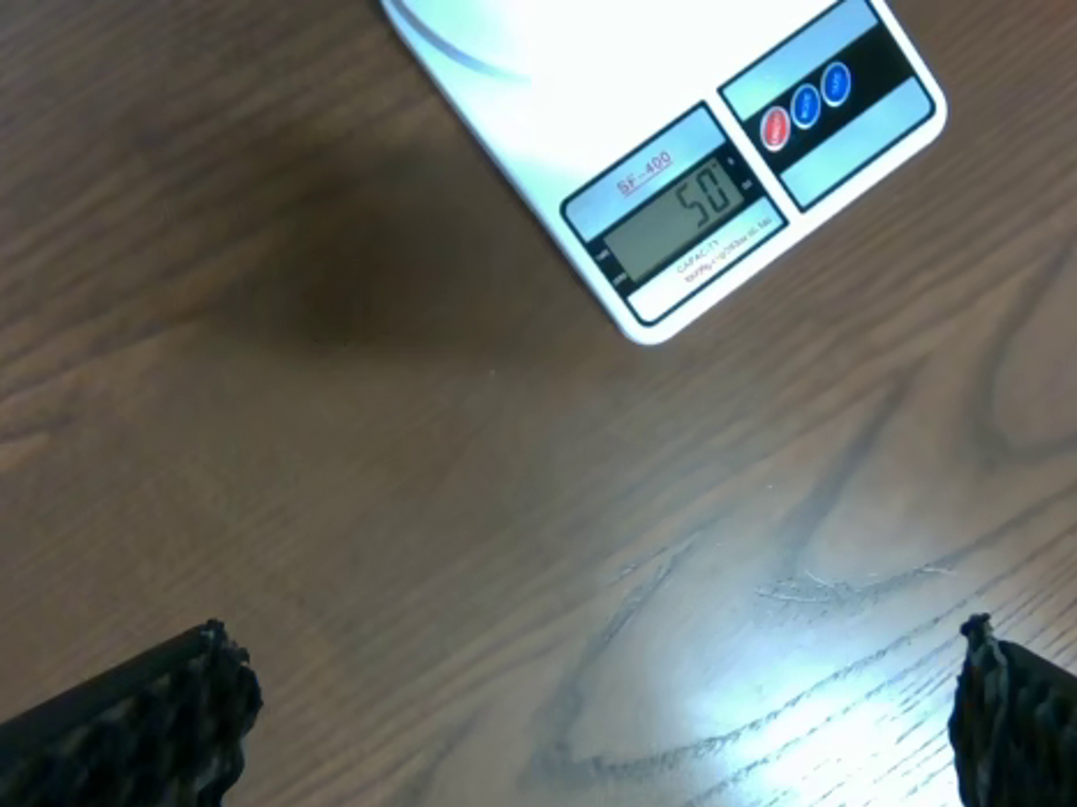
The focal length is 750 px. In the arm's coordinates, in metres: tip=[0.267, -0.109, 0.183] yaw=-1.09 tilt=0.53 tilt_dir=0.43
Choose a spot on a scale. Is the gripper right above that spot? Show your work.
Scale: pixel (689, 123)
Going straight down, the gripper lands at: (589, 545)
Gap right in the picture ≈ 0.034 m
Gap up in the picture ≈ 0.154 m
Picture right, in the arm's axes = (cos(yaw), sin(yaw)) = (cos(-1.09), sin(-1.09)) = (0.462, -0.887)
Picture up, in the arm's axes = (-sin(yaw), cos(yaw)) = (0.887, 0.462)
Move = gap right × picture right + gap up × picture up = 0.034 × (0.462, -0.887) + 0.154 × (0.887, 0.462) = (0.152, 0.041) m
New position = tip + move = (0.267, -0.109) + (0.152, 0.041) = (0.419, -0.068) m
Distance to move = √(0.152² + 0.041²) = 0.157 m
Lined up (within 0.02 m)? 0.157 ≥ 0.02, so no
